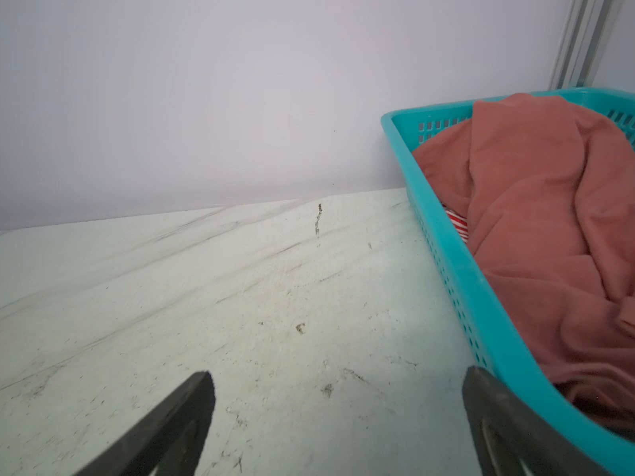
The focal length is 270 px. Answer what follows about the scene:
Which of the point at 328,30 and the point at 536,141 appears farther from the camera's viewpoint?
the point at 328,30

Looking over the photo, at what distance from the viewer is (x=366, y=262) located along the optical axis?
0.28 meters

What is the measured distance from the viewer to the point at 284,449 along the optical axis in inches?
6.70

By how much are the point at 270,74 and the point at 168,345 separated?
0.31 metres

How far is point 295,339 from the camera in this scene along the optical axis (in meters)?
0.23

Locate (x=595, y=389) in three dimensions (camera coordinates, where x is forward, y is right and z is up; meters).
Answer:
(0.117, 0.130, -0.066)

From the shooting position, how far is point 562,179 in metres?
0.22

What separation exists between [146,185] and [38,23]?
8.18 inches

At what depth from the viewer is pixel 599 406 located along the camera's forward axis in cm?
12.0

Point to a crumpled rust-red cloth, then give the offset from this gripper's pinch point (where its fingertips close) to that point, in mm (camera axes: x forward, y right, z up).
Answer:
(557, 231), offset (97, 179, 52)

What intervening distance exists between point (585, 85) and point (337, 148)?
0.32m

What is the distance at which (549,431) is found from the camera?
0.06 metres

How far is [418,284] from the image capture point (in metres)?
0.25

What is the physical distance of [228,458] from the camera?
0.566ft

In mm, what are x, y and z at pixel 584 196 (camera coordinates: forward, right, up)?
(205, 223, 33)

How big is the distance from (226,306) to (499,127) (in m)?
0.32

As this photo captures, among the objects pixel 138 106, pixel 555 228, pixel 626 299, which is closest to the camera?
pixel 626 299

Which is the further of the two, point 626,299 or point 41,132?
point 41,132

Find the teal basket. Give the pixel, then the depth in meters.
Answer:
(447, 231), 0.134 meters
